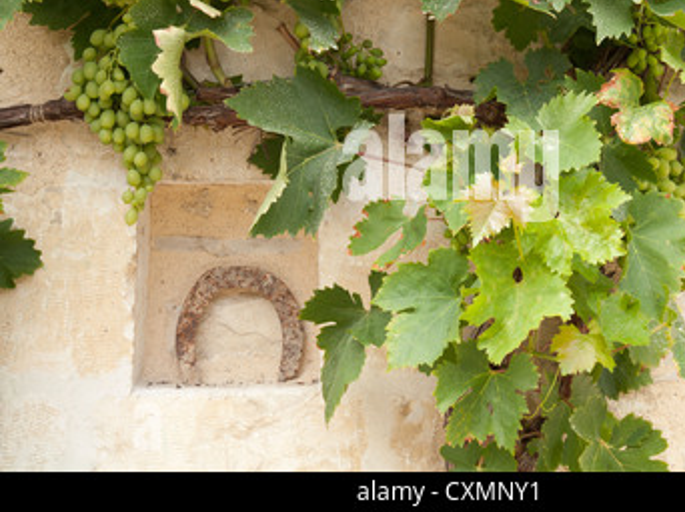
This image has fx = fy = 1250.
How far from the camera would you say the niche in wall is?
(a) 1385 millimetres
(b) 902 millimetres
(c) 3265 millimetres
(d) 2126 millimetres
a
Edge to edge, how wide is the green grape at (121, 115)?
(a) 417 millimetres
(b) 100 millimetres
(c) 204 millimetres
b
Let me know the length of the green grape at (121, 115).
(a) 344 millimetres
(b) 635 millimetres
(c) 187 millimetres
c
Depth estimate for the green grape at (121, 115), please.
(a) 761 millimetres
(b) 1209 millimetres
b
Judging by the image, how wide do you think the niche in wall is?
(a) 212 millimetres
(b) 105 millimetres
a
80 millimetres wide hole, the yellowing leaf at (581, 349) pass or not
(a) Yes
(b) No
a
